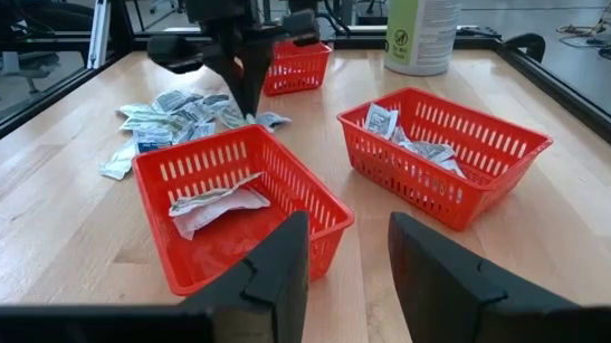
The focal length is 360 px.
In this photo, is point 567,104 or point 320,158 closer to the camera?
point 320,158

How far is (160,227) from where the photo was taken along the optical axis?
0.229 m

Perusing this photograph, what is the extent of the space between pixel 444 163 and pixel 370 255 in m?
0.121

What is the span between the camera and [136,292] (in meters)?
0.247

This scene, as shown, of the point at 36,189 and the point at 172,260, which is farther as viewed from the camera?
the point at 36,189

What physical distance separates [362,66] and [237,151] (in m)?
0.359

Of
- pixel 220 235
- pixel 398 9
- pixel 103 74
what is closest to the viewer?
pixel 220 235

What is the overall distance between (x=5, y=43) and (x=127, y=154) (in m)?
0.559

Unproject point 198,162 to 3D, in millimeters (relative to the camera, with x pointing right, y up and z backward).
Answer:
(-90, 8, -308)

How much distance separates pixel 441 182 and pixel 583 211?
0.430 feet

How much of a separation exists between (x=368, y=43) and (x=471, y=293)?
0.679 m

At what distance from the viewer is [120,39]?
688 mm

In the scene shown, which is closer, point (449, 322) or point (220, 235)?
point (449, 322)

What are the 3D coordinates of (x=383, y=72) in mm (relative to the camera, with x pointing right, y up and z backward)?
(125, 159, -584)

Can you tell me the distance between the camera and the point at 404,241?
0.090 meters

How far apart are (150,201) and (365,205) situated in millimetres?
172

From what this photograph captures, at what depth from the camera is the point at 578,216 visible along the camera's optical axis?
0.292 metres

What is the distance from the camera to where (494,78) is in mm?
543

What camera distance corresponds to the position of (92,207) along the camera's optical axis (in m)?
0.321

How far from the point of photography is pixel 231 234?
28.6cm

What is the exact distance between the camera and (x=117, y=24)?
26.52 inches

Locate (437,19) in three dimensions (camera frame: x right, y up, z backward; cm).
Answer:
(18.7, 21.5, -51.3)

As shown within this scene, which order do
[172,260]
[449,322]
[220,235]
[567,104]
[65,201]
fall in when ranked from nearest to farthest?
[449,322]
[172,260]
[220,235]
[65,201]
[567,104]
